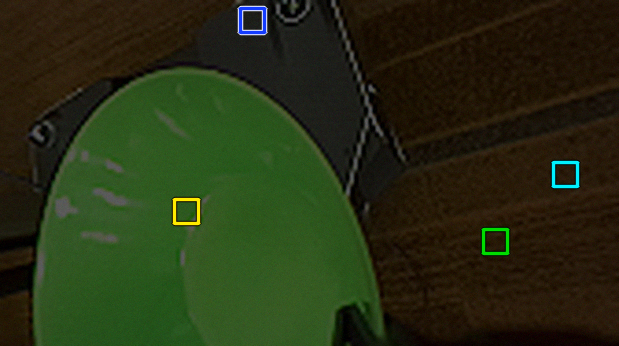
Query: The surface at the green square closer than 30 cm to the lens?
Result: No
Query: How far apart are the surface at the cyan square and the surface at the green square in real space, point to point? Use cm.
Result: About 17.7 cm.
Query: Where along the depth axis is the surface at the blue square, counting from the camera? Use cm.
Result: 50.6 cm, roughly.
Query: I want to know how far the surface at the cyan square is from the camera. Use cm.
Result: Looks like 62.3 cm.
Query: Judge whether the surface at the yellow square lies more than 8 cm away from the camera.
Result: Yes
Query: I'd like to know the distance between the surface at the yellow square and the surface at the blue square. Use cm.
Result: approx 41.1 cm
